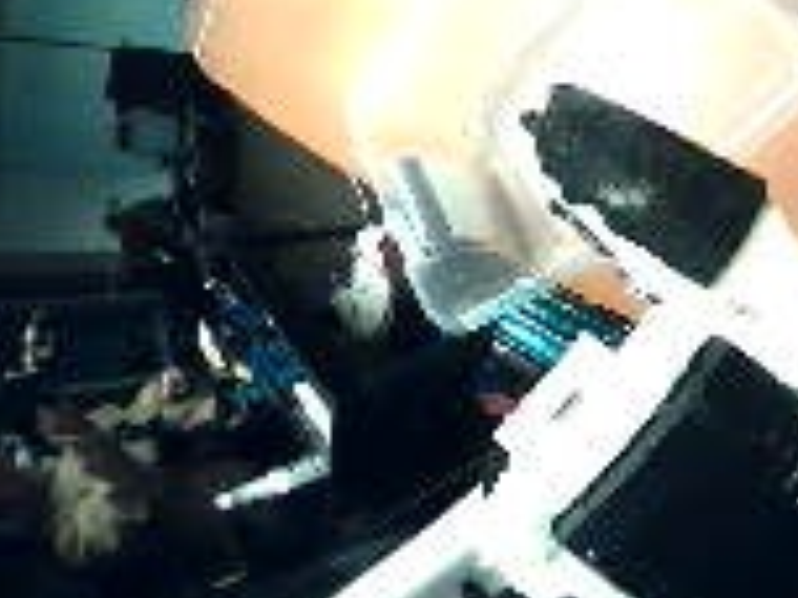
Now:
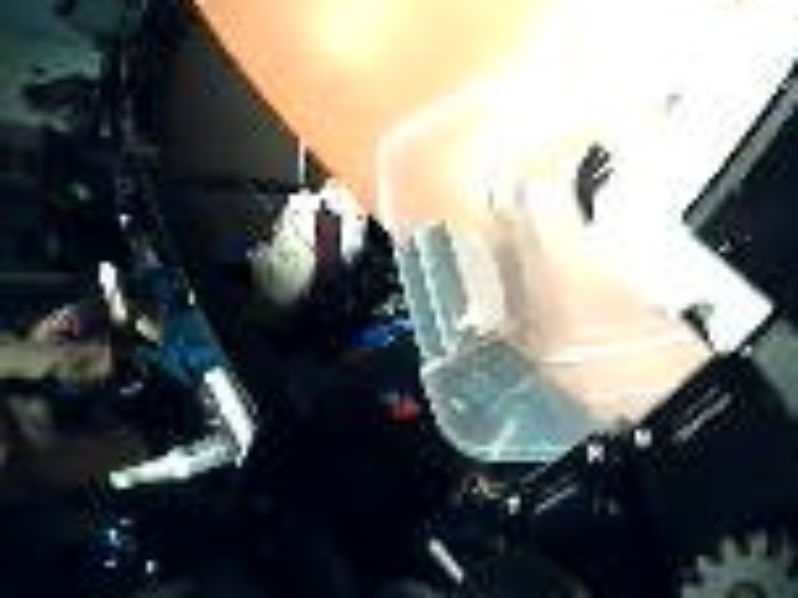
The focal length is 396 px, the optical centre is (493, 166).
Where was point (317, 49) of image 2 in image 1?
[329, 89]
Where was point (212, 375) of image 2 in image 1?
[299, 387]
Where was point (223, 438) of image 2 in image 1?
[318, 448]
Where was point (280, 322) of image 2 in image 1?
[372, 354]
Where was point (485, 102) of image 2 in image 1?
[412, 52]
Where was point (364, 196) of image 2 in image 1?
[377, 181]
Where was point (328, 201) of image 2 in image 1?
[389, 233]
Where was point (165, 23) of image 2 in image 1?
[219, 132]
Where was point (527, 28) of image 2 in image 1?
[468, 5]
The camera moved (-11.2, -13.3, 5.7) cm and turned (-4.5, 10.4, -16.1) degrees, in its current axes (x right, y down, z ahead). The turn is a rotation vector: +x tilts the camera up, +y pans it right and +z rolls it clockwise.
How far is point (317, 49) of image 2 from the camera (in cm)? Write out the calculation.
In image 1: (329, 89)
Lens distortion: too large to triangulate
Estimated depth ~ 70.9 cm
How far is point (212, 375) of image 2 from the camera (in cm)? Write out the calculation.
In image 1: (299, 387)
Lens distortion: too large to triangulate
Estimated depth ~ 61.8 cm
